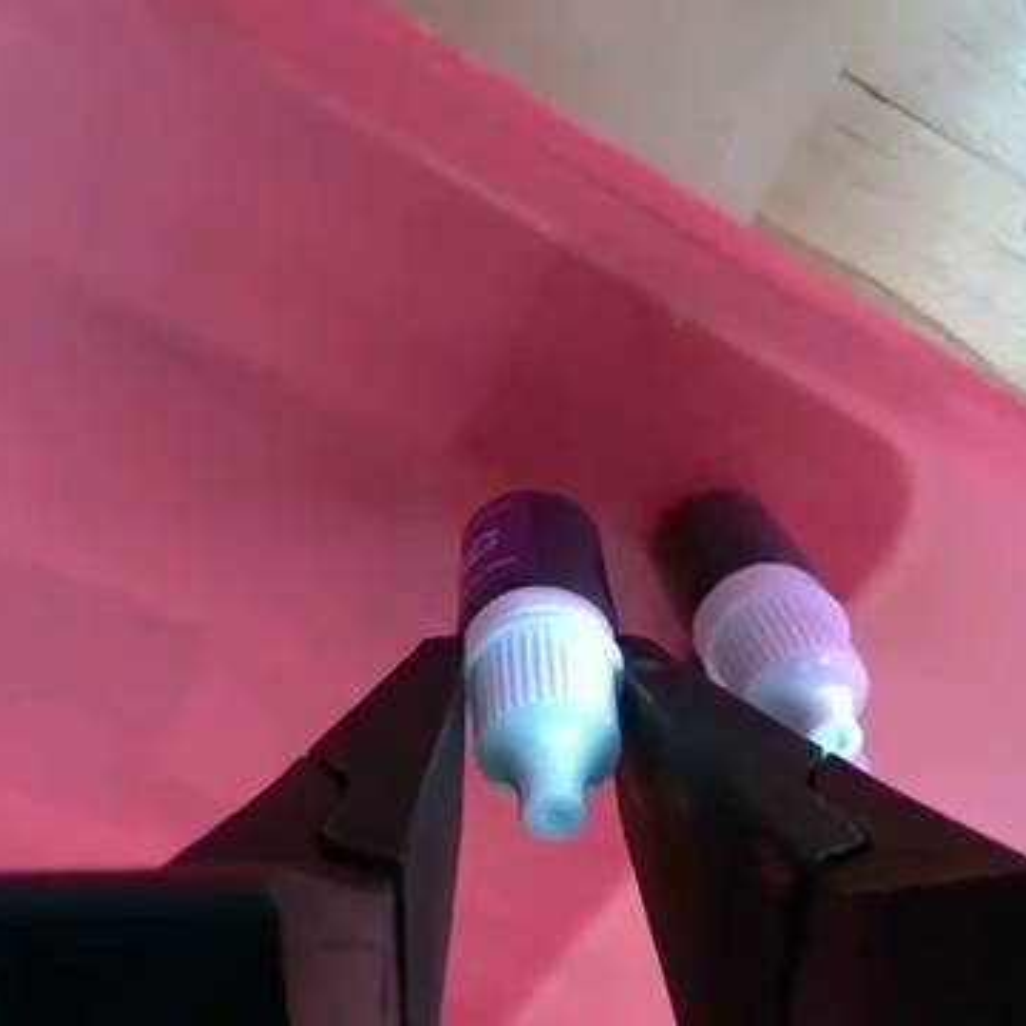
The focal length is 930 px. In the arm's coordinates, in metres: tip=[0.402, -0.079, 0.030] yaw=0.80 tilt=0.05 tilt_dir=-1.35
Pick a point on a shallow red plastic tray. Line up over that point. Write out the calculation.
Shallow red plastic tray: pixel (78, 309)
Where the gripper would land: (543, 675)
Gap right in the picture ≈ -0.062 m
Gap up in the picture ≈ 0.038 m
Picture right, in the arm's axes = (cos(yaw), sin(yaw)) = (cos(0.80), sin(0.80)) = (0.697, 0.717)
Picture up, in the arm's axes = (-sin(yaw), cos(yaw)) = (-0.717, 0.697)
Move = gap right × picture right + gap up × picture up = -0.062 × (0.697, 0.717) + 0.038 × (-0.717, 0.697) = (-0.070, -0.018) m
Target = tip + move = (0.402, -0.079) + (-0.070, -0.018) = (0.332, -0.097) m
Distance to move = √((-0.070)² + (-0.018)²) = 0.072 m
Lined up already (within 0.02 m)? 0.072 ≥ 0.02, so no
